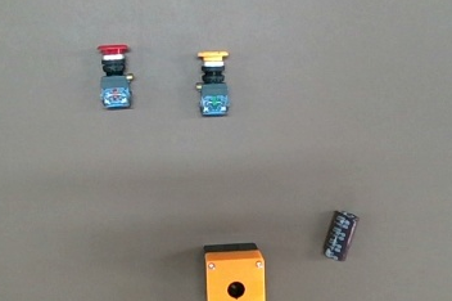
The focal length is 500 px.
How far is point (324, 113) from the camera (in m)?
0.659
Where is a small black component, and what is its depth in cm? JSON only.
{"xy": [343, 223], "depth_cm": 65.9}
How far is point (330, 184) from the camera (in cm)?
67.1
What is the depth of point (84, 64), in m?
0.642
